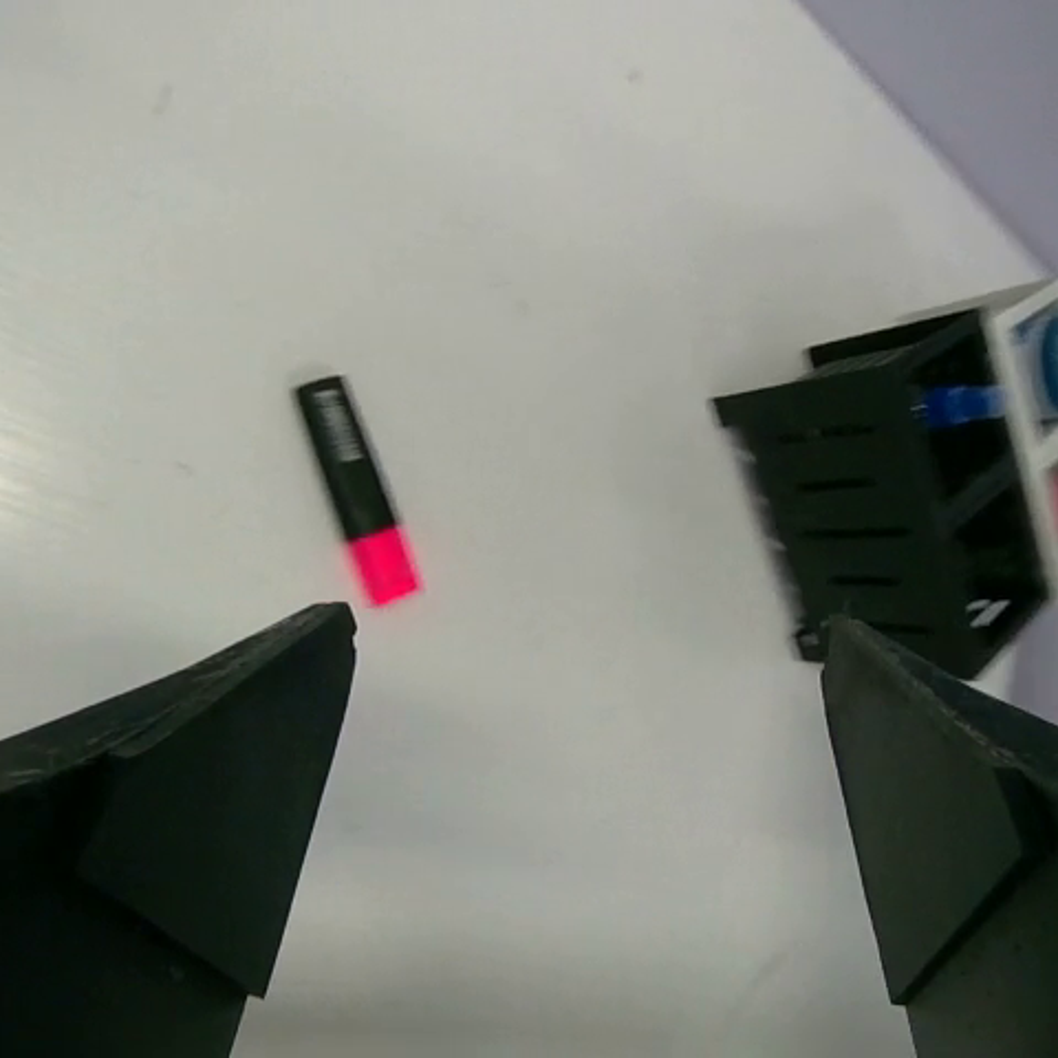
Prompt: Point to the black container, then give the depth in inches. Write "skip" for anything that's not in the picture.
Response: x=849, y=494, 19.2in

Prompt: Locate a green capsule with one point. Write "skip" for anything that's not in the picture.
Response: skip

